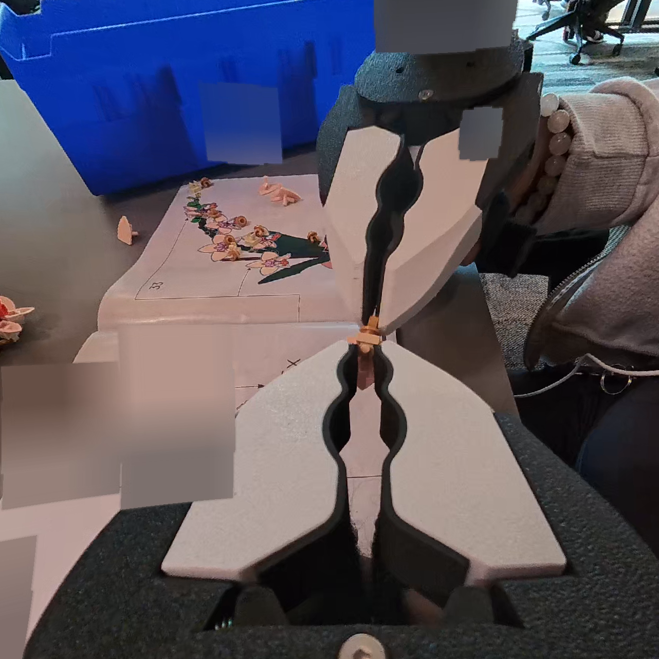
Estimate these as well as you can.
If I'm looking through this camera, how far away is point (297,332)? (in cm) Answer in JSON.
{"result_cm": 24.3}
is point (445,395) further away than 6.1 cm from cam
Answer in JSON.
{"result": true}
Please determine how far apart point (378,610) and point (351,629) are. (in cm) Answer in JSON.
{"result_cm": 10.7}
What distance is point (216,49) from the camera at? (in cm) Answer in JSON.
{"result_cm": 34.0}
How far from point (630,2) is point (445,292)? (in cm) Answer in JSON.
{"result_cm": 404.4}
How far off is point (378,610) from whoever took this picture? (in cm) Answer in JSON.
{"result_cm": 13.5}
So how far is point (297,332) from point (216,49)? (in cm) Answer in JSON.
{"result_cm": 23.7}
